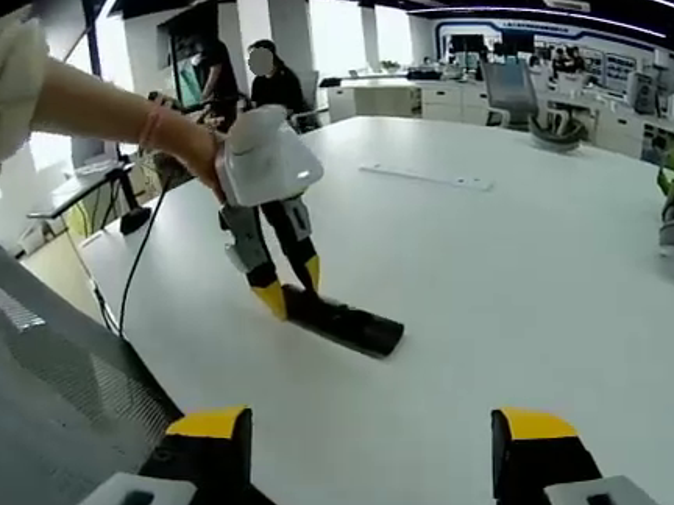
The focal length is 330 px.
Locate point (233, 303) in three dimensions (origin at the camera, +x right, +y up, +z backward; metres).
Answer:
(-0.125, -0.060, -0.377)

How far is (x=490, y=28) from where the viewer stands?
447.2cm

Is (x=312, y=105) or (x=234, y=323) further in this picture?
(x=312, y=105)

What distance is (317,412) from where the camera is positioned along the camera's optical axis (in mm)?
242

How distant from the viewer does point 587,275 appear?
315 millimetres

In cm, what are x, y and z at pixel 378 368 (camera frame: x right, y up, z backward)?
(3.5, -10.1, -27.0)

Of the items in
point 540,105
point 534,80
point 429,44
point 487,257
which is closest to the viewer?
point 487,257

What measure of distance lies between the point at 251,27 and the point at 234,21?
62.7 cm

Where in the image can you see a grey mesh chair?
(16,435)

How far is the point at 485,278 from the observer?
1.136ft

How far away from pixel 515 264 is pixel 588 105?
256.6 centimetres

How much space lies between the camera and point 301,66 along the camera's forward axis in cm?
412.9

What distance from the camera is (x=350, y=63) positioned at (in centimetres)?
503.7

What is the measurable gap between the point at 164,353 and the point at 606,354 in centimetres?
45.7

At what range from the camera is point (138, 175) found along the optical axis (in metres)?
2.704

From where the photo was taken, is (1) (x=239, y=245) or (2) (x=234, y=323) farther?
(2) (x=234, y=323)

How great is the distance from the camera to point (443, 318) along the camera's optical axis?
0.306 metres

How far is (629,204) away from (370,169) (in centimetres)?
56.1
